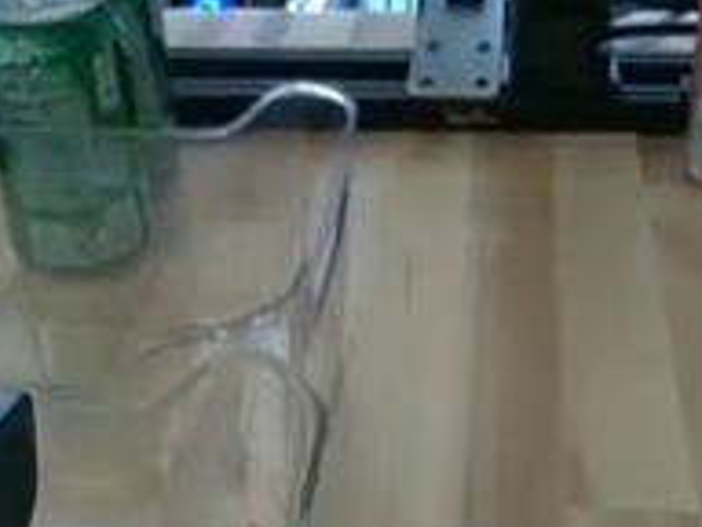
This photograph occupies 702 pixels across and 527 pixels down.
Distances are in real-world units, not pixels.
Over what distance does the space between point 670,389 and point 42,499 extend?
23.7cm

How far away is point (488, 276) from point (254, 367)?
11.7 centimetres

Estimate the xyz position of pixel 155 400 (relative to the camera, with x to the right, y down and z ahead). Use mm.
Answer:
(-76, 53, 464)

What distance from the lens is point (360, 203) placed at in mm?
590

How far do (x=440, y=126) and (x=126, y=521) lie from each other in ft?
1.070

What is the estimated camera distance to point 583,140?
639 millimetres

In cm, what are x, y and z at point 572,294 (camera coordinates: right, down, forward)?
(9.6, 1.3, 51.4)

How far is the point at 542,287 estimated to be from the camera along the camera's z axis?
521 mm

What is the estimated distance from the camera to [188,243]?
1.856 feet

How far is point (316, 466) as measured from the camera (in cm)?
42.6

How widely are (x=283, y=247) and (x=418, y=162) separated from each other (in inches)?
4.19

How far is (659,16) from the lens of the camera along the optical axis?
0.668 m

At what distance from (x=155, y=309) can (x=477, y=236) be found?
155mm

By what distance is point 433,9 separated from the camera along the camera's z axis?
0.756 meters

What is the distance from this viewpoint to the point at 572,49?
63.4cm

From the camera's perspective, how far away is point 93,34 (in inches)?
19.54

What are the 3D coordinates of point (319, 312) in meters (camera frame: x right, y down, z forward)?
(-0.013, 0.021, 0.511)
